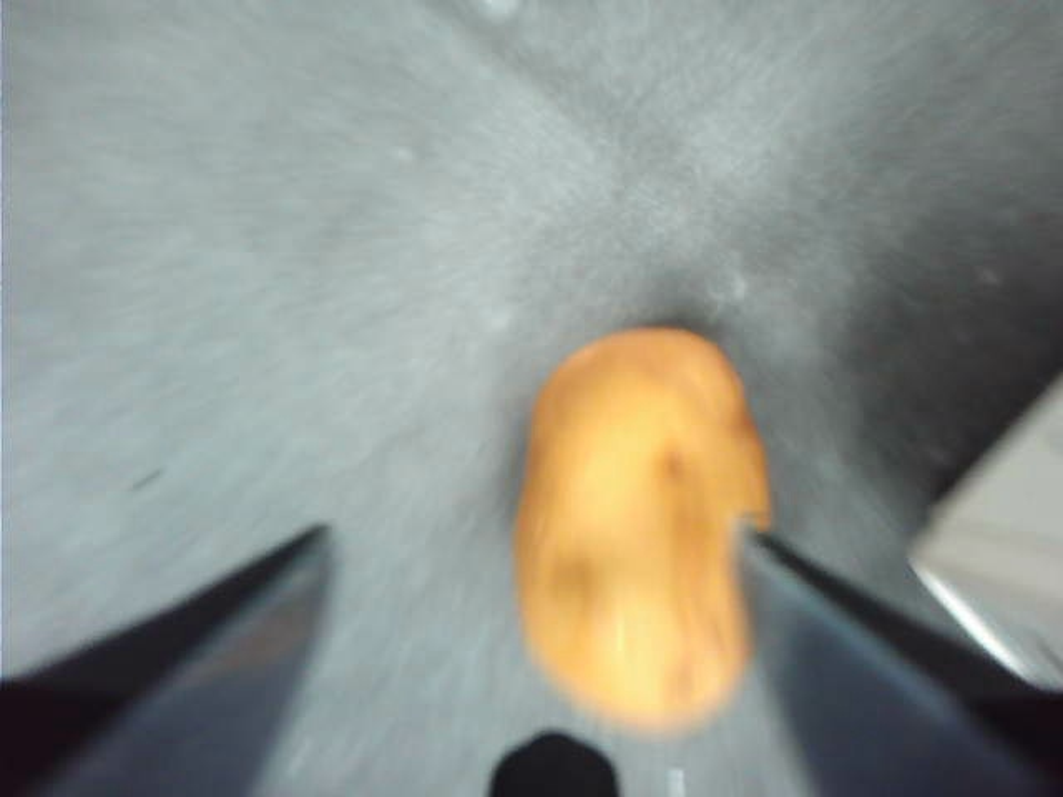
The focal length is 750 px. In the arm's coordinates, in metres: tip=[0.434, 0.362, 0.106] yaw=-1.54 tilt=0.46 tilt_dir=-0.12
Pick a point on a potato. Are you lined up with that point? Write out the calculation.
Potato: at (640, 525)
Where the gripper would land: (533, 528)
Offset right in the image ≈ 0.021 m
Offset up in the image ≈ 0.001 m
Image right, in the arm's axes = (cos(yaw), sin(yaw)) = (cos(-1.54), sin(-1.54)) = (0.031, -1.000)
Image up, in the arm's axes = (-sin(yaw), cos(yaw)) = (1.000, 0.031)
Move = offset right × image right + offset up × image up = 0.021 × (0.031, -1.000) + 0.001 × (1.000, 0.031) = (0.002, -0.021) m
Goal = tip + move = (0.434, 0.362) + (0.002, -0.021) = (0.436, 0.341) m
Length of the move = √(0.002² + (-0.021)²) = 0.021 m
Lined up (within 0.02 m)? 0.021 ≥ 0.02, so no
